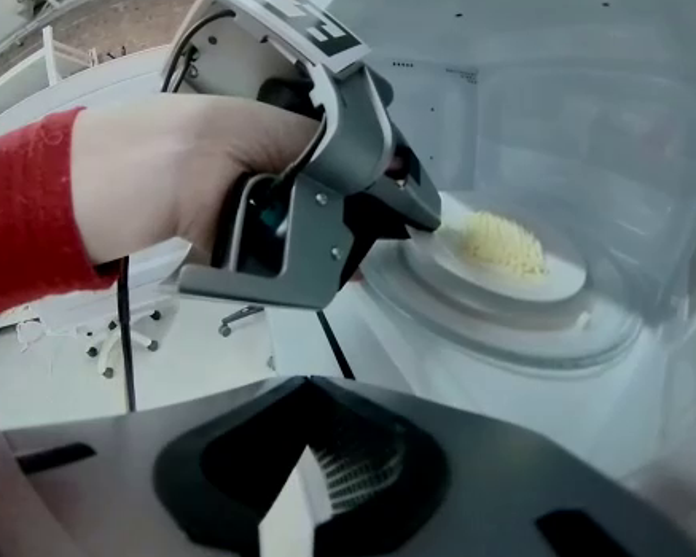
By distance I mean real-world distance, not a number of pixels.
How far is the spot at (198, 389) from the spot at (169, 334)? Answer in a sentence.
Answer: That's roughly 438 mm.
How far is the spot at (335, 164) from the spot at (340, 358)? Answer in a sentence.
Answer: That's roughly 135 mm.
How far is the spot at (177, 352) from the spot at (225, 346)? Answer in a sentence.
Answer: That's roughly 262 mm.
